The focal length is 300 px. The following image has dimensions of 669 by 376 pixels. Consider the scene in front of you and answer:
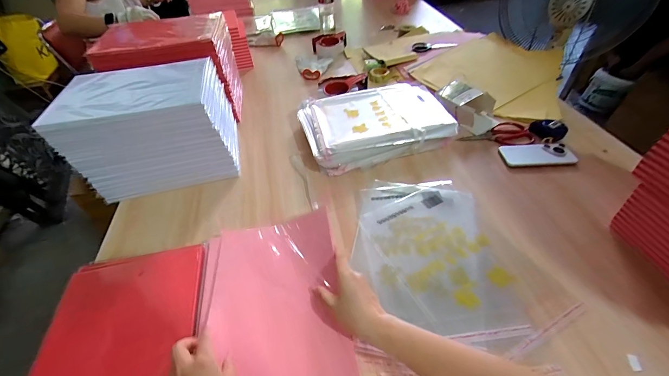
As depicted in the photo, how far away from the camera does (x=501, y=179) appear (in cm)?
70.2

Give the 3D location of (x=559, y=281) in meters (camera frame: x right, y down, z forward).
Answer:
(0.383, 0.159, 0.517)

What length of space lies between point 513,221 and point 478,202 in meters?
0.075

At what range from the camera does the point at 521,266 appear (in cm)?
54.5

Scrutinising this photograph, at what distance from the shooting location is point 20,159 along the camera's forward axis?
1.618 metres

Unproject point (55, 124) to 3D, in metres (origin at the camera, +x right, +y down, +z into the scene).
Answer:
(-0.515, -0.116, 0.560)

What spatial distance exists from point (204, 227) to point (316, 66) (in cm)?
79.5

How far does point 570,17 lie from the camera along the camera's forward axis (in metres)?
1.042

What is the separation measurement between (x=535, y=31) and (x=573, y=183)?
0.851m

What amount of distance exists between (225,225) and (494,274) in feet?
1.752

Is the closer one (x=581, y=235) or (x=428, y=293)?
(x=428, y=293)

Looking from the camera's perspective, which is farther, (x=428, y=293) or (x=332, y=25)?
(x=332, y=25)

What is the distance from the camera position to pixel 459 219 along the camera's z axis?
619mm

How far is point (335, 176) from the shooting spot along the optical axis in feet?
2.400

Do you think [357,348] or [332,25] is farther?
[332,25]

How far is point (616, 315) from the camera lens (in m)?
0.478

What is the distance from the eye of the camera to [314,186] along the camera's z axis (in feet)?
2.316

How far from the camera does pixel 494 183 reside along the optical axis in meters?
0.682

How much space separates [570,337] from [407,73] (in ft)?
2.912

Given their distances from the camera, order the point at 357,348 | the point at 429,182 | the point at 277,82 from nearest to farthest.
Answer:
the point at 357,348 < the point at 429,182 < the point at 277,82

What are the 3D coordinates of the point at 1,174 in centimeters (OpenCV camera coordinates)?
(-166.7, -6.9, 152.0)

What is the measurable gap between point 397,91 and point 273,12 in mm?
1036

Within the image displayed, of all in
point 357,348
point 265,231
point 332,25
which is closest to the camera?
point 357,348
